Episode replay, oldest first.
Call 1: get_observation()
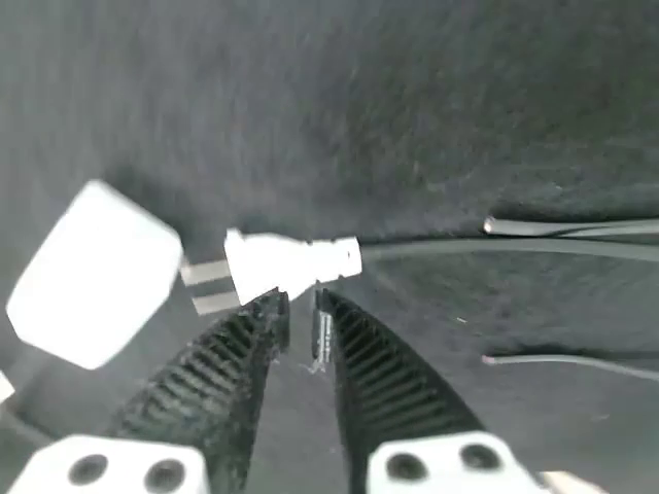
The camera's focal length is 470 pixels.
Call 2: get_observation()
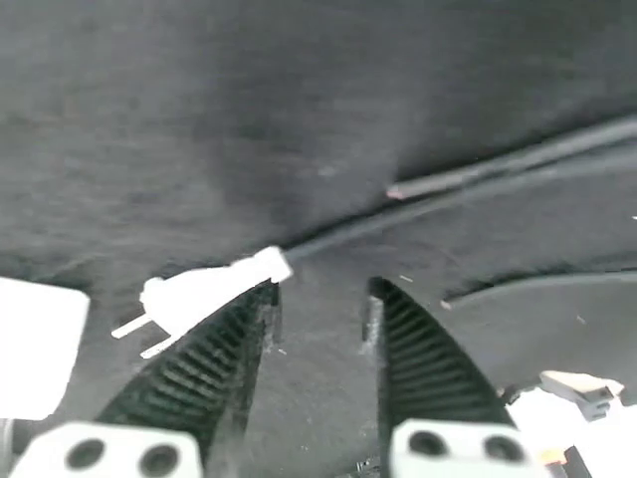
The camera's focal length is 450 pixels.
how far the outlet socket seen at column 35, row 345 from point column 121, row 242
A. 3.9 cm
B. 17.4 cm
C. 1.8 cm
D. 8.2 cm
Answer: A.
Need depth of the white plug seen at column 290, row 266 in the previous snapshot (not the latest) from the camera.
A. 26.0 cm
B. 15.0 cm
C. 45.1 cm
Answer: B.
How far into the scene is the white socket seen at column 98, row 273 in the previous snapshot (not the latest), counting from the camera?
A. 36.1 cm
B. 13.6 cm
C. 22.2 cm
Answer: B.
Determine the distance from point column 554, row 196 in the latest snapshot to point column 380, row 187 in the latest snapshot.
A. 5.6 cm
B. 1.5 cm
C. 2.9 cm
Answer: A.
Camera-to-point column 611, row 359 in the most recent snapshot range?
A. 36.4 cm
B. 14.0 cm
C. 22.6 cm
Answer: C.
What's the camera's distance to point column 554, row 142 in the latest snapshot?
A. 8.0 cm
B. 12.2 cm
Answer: B.
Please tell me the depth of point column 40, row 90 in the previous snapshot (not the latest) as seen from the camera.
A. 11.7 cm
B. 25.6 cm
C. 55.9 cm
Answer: A.
